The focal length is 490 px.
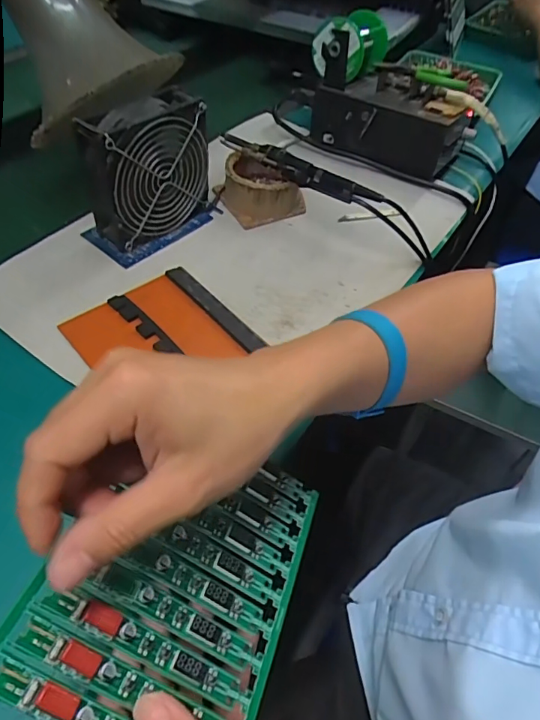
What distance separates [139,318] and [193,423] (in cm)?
24.6

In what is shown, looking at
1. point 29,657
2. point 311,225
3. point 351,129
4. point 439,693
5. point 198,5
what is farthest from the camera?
point 198,5

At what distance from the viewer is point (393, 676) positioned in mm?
348

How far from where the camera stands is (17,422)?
1.195ft

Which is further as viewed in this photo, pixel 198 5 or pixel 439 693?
pixel 198 5

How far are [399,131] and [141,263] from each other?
35.5 centimetres

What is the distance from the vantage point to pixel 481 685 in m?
0.267

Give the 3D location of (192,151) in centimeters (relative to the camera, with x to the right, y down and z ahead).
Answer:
(-7.6, -20.4, 47.4)

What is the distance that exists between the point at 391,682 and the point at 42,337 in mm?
382

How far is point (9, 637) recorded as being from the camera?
202mm

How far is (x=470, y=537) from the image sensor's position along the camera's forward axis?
353 mm

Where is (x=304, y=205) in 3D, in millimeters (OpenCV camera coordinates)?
(40, -177, 557)

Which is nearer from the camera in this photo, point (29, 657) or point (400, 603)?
point (29, 657)

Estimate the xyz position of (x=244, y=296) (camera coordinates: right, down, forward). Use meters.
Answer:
(-0.025, -0.061, 0.465)

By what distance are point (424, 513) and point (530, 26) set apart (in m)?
0.943

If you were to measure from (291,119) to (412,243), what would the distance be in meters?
0.309

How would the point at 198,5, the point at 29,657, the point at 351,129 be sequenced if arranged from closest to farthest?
the point at 29,657
the point at 351,129
the point at 198,5

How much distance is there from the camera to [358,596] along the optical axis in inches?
19.44

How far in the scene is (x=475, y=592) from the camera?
12.64 inches

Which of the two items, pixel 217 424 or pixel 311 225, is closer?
pixel 217 424

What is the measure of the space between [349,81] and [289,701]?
707 millimetres

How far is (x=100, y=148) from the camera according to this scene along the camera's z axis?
1.337 feet

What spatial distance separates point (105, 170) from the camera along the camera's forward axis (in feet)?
1.370
